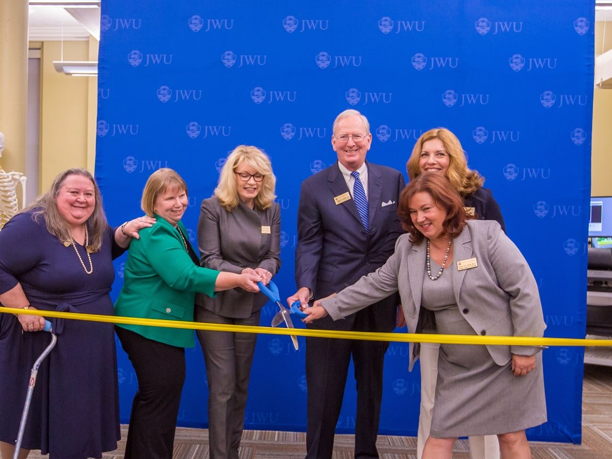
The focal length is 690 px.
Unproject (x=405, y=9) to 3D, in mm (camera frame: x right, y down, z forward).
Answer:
(574, -1285, 4165)

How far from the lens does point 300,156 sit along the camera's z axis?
4162 mm

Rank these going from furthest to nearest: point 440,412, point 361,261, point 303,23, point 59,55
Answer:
1. point 59,55
2. point 303,23
3. point 361,261
4. point 440,412

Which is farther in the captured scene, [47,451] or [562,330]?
[562,330]

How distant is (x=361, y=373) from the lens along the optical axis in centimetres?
326

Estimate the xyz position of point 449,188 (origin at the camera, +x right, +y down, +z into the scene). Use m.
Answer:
(0.53, -0.15, 2.64)

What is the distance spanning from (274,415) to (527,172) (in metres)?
2.09

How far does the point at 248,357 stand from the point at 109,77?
6.59 feet

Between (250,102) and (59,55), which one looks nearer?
(250,102)

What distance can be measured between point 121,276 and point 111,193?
51cm

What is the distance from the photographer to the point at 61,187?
114 inches

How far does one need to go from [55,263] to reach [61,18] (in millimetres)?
7018

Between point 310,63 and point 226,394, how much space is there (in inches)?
81.6

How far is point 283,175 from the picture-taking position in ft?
13.6

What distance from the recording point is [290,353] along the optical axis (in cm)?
418

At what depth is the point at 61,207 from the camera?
113 inches

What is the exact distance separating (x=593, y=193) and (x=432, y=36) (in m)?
4.93

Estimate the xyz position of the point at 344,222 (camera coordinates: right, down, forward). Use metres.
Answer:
(0.17, -0.03, 3.15)

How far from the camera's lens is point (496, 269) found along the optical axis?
2.59 meters

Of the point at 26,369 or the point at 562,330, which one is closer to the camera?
the point at 26,369

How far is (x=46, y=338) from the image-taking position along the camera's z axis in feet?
9.41

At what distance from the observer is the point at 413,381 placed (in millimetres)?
4225

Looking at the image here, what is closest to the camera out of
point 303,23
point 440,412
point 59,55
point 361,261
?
point 440,412
